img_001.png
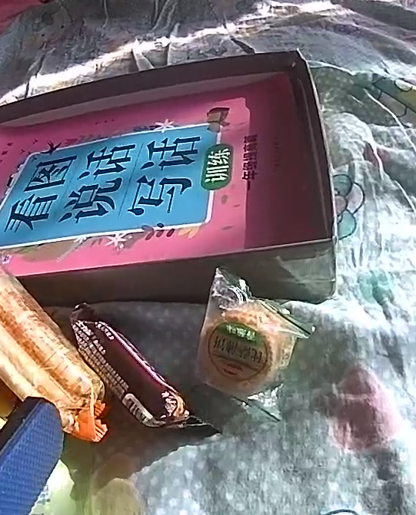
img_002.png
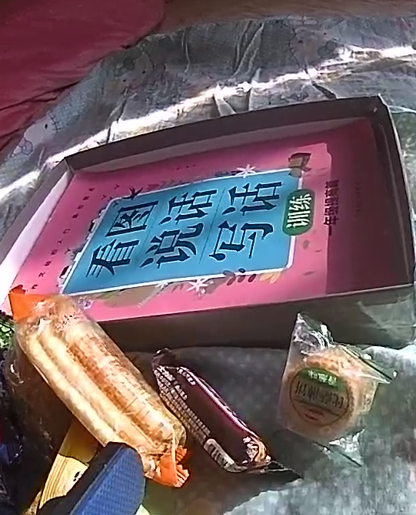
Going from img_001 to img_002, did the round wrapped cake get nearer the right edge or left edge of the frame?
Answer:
right edge
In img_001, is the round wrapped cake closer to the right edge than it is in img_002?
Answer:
no
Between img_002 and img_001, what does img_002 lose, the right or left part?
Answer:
right
